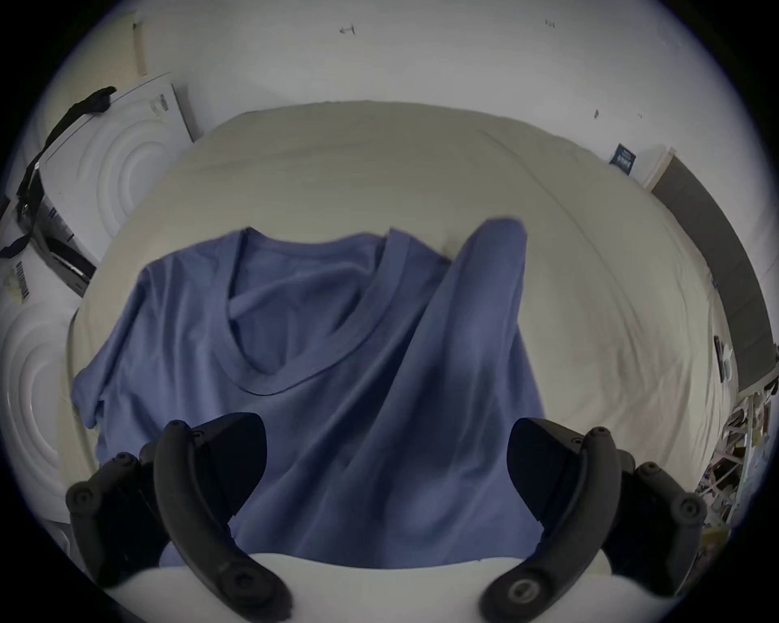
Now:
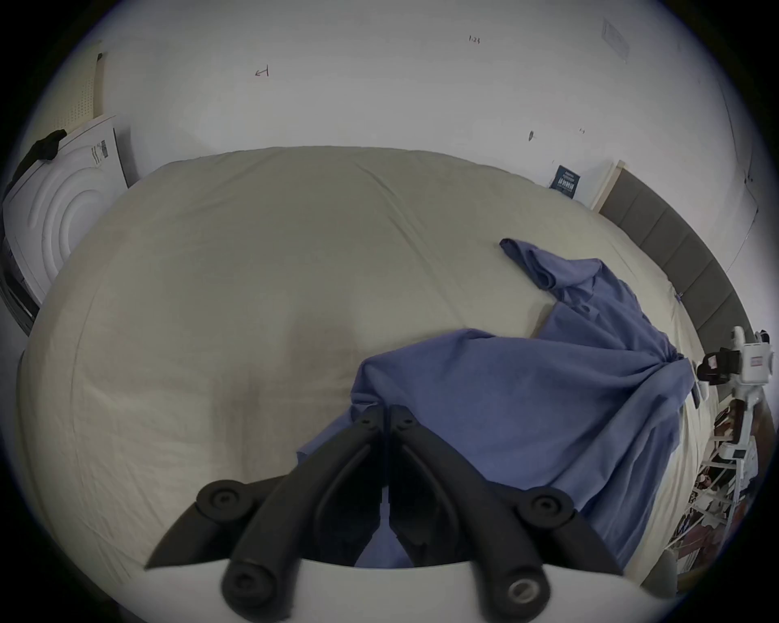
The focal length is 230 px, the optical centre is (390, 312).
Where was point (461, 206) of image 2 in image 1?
[566, 173]
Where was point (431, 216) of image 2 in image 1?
[554, 179]
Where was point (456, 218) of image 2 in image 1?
[569, 183]
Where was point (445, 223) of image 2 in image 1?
[565, 186]
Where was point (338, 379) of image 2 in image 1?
[561, 279]
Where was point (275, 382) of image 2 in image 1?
[527, 277]
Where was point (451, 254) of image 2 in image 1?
[580, 210]
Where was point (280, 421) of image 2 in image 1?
[540, 305]
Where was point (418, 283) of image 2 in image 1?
[572, 226]
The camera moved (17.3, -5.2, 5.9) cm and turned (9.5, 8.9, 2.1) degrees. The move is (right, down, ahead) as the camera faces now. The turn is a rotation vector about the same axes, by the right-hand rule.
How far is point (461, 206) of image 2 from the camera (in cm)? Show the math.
In image 1: (566, 173)
Lens distortion: too large to triangulate
Estimated depth ≈ 36.1 cm
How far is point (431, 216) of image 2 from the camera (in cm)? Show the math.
In image 1: (554, 179)
Lens distortion: too large to triangulate
Estimated depth ≈ 31.5 cm
